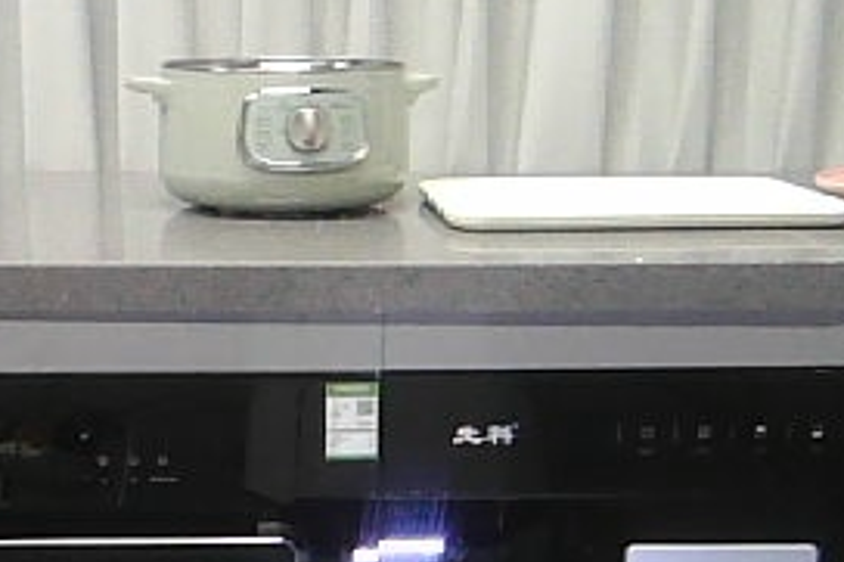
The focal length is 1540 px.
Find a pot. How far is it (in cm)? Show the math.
Pixel: (268, 135)
Endpoints: (280, 57), (280, 212)
Span in the image = 212 - 57 = 155 px
True span ≈ 14.1 cm
Depth = focal length · true span / span in the image = 1540 · 14.1 / 155 = 140.1 cm
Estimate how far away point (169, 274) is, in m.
1.22
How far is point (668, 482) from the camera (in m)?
1.30
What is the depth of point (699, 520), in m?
1.31
